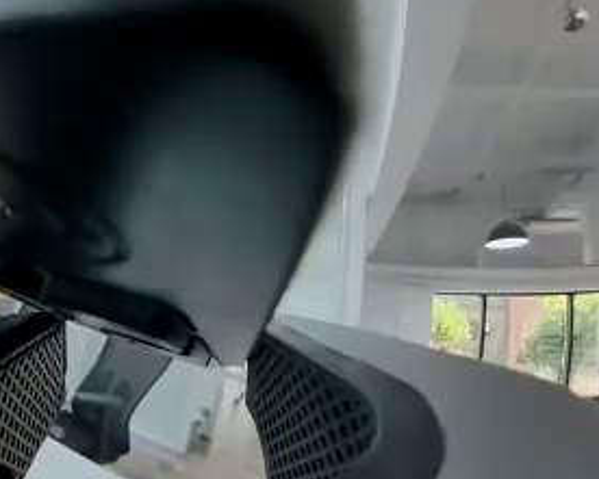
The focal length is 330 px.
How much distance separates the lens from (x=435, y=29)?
3.324 feet

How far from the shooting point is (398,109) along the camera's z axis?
4.864 ft

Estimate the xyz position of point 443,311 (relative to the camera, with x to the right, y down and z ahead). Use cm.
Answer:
(217.1, 108.8, 529.9)

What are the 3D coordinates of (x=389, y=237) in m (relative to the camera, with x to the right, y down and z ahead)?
(1.339, -0.013, 5.287)

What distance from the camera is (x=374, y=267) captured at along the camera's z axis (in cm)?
519.3

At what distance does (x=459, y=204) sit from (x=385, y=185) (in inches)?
132.93

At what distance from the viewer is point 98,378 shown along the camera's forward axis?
60.37 inches

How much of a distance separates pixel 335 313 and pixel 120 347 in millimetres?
1433

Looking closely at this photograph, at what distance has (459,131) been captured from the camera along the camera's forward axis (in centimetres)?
364.4

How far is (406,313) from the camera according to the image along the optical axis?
5.291 meters

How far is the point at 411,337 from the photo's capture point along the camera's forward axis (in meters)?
5.211

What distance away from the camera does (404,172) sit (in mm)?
2123

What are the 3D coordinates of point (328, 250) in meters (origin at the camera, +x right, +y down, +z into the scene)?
(0.223, 0.083, 2.701)

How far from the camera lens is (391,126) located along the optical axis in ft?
5.312
